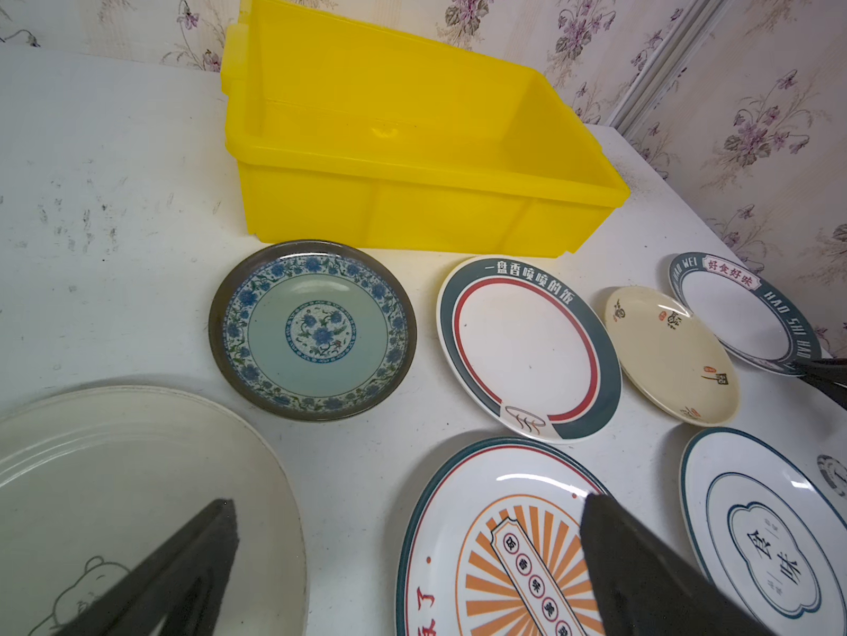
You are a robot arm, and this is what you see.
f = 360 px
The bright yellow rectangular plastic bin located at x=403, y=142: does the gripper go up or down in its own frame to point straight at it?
For pointing at the bright yellow rectangular plastic bin located at x=403, y=142, the required vertical shift in the gripper's frame is up.

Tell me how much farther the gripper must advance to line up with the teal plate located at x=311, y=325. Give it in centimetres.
I'd say 18.4 cm.

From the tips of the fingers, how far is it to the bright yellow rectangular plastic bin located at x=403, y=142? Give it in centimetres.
The fingertips are 44.4 cm from the bright yellow rectangular plastic bin located at x=403, y=142.

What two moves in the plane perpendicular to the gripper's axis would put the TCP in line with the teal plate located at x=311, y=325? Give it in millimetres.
The sideways and vertical offset from the gripper's axis to the teal plate located at x=311, y=325 is 76 mm to the left and 45 mm down.

